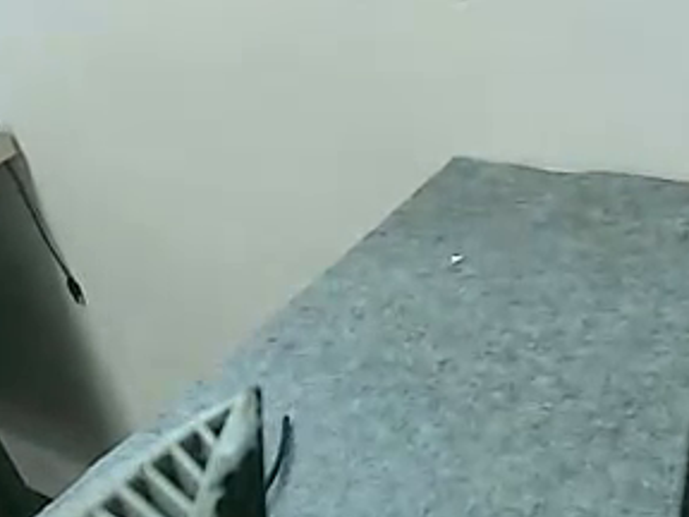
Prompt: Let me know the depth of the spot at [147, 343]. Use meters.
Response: Somewhere near 1.122 m.

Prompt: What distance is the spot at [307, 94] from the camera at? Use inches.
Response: Maybe 30.1 in.

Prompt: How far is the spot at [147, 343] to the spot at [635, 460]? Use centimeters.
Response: Close to 76.8 cm.

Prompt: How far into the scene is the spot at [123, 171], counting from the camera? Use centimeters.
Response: It's 97.9 cm away.

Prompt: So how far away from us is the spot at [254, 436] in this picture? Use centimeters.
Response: That's 11.8 cm.

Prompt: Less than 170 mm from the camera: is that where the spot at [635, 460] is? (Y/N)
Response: N.

